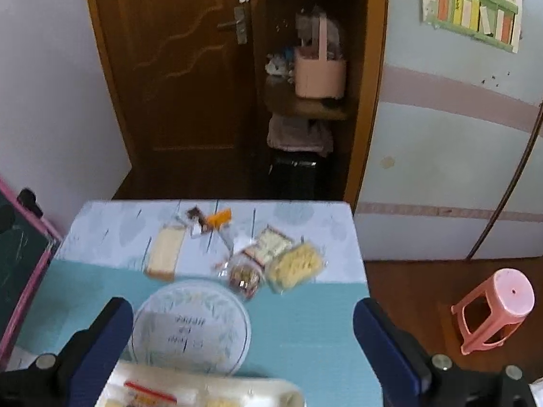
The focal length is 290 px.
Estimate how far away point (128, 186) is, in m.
1.757
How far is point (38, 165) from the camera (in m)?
1.023
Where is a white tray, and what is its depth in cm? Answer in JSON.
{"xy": [292, 403], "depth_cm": 33.0}
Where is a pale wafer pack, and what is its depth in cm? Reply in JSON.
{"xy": [166, 252], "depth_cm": 55.6}
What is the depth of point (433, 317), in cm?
104.5
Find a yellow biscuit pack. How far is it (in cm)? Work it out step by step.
Position in the image: (297, 264)
Edges: (268, 284), (319, 250)
Size in pixels = sqrt((319 - 268)^2 + (284 - 250)^2) = 61 px
Physical size ≈ 10.9 cm
Distance = focal length * physical size / size in pixels = 290 * 10.9 / 61 = 51.8 cm
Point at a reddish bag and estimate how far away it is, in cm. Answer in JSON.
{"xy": [244, 276], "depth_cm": 48.5}
